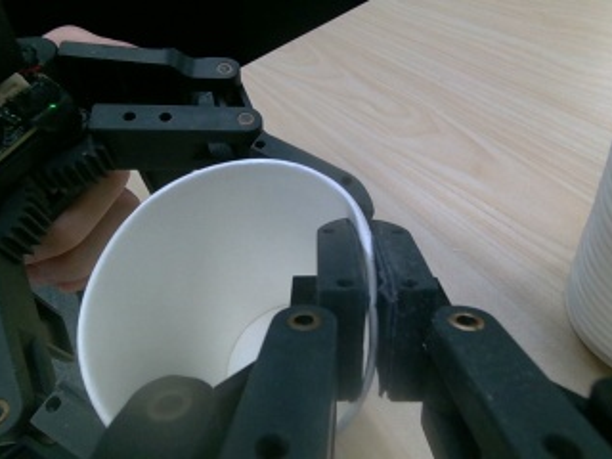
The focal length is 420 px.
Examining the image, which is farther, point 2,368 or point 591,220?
point 591,220

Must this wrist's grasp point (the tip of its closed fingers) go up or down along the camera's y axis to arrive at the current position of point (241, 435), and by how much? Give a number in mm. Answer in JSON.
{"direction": "down", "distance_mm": 17}

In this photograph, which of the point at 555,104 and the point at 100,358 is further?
the point at 555,104

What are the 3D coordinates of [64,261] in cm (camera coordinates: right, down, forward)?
(-8.6, 1.1, 15.1)

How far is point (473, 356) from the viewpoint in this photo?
0.198 ft

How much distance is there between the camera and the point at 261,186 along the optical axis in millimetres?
100

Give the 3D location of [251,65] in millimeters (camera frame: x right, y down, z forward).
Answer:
(-57, -172, 438)

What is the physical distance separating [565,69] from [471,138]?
0.097 meters

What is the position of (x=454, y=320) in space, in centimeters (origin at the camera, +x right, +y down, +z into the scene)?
(2.5, 1.5, 6.9)

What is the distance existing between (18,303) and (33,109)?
4.9 cm

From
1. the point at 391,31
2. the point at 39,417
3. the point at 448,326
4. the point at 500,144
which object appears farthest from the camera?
the point at 391,31

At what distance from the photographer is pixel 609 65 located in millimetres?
281

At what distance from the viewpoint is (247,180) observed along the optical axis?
0.099 metres

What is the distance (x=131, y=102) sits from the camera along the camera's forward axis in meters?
0.141

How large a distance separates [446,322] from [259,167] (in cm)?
5.3

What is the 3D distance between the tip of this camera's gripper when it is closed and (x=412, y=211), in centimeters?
14.6

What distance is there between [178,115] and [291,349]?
0.294 ft

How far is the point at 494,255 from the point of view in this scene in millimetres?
212

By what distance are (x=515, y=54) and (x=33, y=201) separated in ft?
1.121

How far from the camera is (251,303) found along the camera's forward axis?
136 mm

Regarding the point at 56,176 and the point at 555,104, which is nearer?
the point at 56,176

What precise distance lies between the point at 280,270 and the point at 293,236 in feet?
0.063

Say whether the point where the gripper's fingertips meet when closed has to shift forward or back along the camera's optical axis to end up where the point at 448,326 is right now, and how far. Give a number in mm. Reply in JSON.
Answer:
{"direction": "back", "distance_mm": 44}

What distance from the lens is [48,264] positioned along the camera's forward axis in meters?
0.150

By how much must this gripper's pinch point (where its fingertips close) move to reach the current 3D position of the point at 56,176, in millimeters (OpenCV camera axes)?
(-82, -21, 6)

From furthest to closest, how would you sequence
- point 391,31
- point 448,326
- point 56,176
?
1. point 391,31
2. point 56,176
3. point 448,326

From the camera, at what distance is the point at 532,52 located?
12.45 inches
